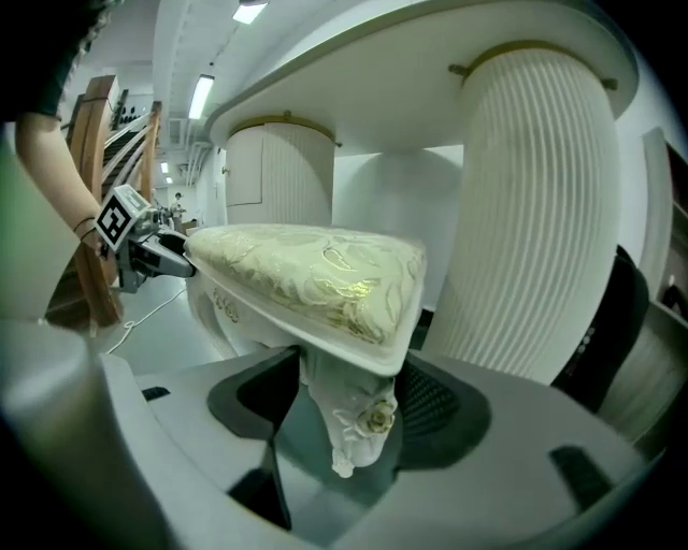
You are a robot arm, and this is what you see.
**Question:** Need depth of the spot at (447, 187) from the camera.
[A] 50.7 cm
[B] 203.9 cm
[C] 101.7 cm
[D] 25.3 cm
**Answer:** A

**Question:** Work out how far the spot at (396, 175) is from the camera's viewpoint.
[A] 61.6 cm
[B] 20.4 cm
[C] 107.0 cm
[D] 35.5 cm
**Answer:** A

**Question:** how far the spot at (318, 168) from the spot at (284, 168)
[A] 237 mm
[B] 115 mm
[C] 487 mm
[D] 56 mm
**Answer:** B

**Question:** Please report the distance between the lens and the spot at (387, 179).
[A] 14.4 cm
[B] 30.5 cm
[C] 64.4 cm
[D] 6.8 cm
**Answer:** C

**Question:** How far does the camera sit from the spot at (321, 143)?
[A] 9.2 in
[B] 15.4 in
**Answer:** B

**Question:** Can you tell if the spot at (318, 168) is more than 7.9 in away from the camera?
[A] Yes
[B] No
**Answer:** A

